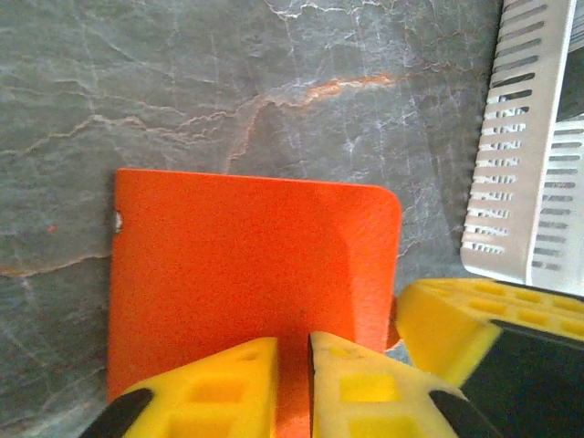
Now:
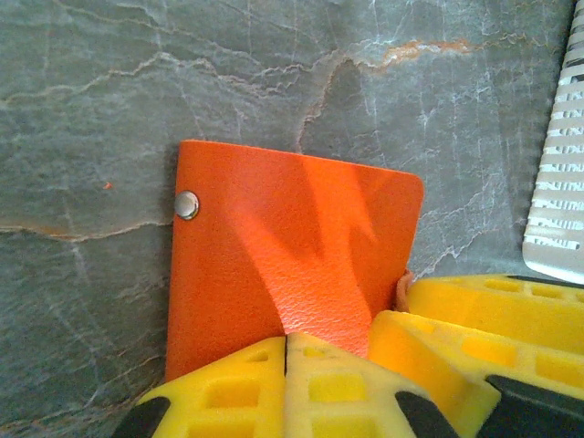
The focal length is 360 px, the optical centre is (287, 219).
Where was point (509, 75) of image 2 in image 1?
[435, 99]
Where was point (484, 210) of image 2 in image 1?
[418, 221]
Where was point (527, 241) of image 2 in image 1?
[465, 246]
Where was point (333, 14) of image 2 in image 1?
[253, 65]
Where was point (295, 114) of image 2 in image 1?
[221, 154]
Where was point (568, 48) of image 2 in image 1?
[494, 70]
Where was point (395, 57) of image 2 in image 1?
[317, 95]
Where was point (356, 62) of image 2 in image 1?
[278, 104]
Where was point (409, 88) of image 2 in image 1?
[332, 121]
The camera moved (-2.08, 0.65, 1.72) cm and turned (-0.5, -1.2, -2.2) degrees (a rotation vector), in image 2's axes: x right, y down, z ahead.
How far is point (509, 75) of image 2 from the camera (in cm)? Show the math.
Same point in image 1: (435, 99)
Lens distortion: small
With the camera's turn undone = (435, 99) rotated by (0.5, 1.2, 2.2) degrees = (449, 100)
Disparity in x = 449 - 509 = -60 px
Pixels from centre = 449 - 287 = 162 px
Depth = (focal length * move right - pixels from centre * move ahead) / disparity = (360 * (-2.08) - 162 * 1.72) / (-60) = (-748.8 - 278.64) / (-60) = -1027.44 / (-60) = 17.1 cm
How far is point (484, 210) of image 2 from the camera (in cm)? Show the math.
Same point in image 1: (418, 221)
Lens distortion: small
With the camera's turn undone = (418, 221) rotated by (0.5, 1.2, 2.2) degrees = (426, 223)
Disparity in x = 426 - 484 = -58 px
Pixels from centre = 426 - 287 = 139 px
Depth = (focal length * move right - pixels from centre * move ahead) / disparity = (360 * (-2.08) - 139 * 1.72) / (-58) = (-748.8 - 239.08) / (-58) = -987.88 / (-58) = 17.0 cm
